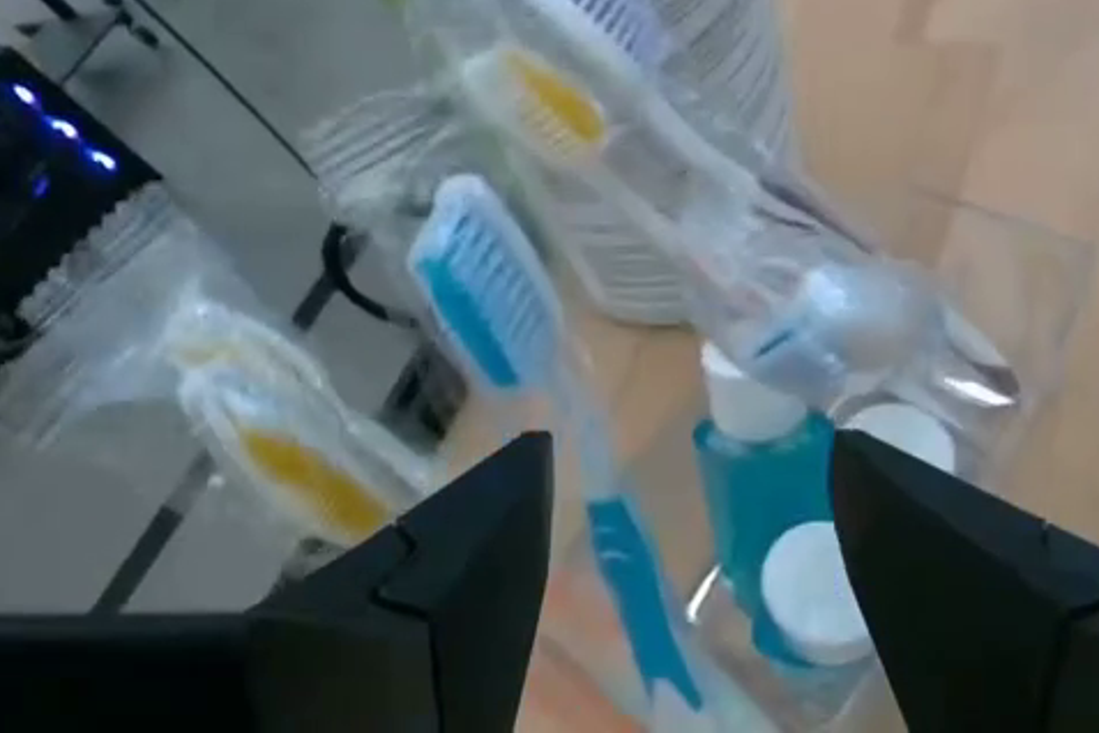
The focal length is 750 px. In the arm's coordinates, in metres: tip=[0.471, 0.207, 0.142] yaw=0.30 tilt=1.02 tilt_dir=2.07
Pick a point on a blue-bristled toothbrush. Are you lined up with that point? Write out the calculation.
Blue-bristled toothbrush: at (602, 526)
Going straight down, the gripper lands at: (801, 666)
Error right in the image ≈ -0.023 m
Error up in the image ≈ 0.003 m
Image right, in the arm's axes = (cos(yaw), sin(yaw)) = (cos(0.30), sin(0.30)) = (0.955, 0.296)
Image up, in the arm's axes = (-sin(yaw), cos(yaw)) = (-0.296, 0.955)
Move = error right * image right + error up * image up = -0.023 * (0.955, 0.296) + 0.003 * (-0.296, 0.955) = (-0.023, -0.004) m
New position = tip + move = (0.471, 0.207) + (-0.023, -0.004) = (0.448, 0.203) m
Length of the move = sqrt((-0.023)^2 + (-0.004)^2) = 0.023 m
Lined up (within 0.02 m)? 0.023 >= 0.02, so no
